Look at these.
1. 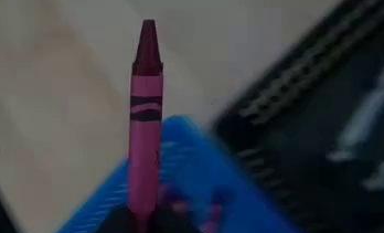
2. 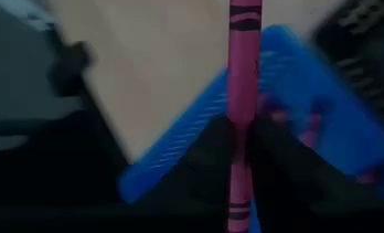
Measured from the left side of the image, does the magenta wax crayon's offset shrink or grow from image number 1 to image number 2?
grow

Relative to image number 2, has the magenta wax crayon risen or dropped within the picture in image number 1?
dropped

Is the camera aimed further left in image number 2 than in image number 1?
yes

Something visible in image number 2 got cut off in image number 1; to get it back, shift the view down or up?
down

